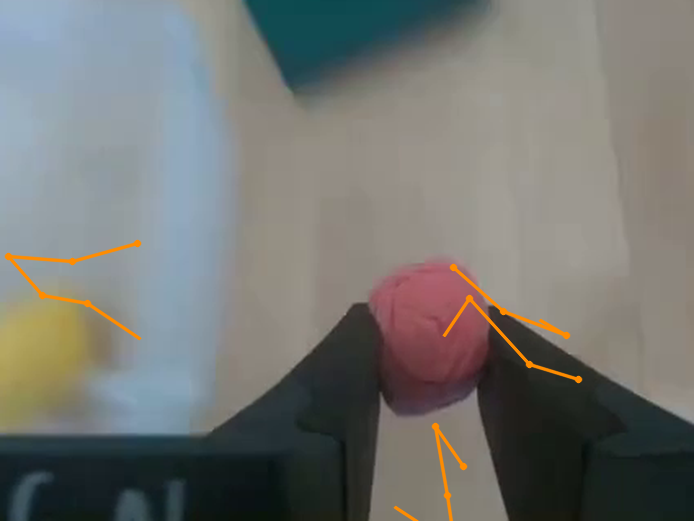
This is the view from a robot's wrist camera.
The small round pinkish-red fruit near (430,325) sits 94 mm from the camera.
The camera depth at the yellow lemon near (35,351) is 203 mm.
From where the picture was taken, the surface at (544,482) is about 70 mm away.
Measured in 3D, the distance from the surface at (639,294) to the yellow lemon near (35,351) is 243 mm.
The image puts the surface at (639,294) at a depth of 217 mm.
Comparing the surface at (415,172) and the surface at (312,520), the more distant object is the surface at (415,172).
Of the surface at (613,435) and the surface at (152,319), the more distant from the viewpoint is the surface at (152,319).
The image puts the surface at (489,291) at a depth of 228 mm.
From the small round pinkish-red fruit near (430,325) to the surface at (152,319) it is 188 mm.
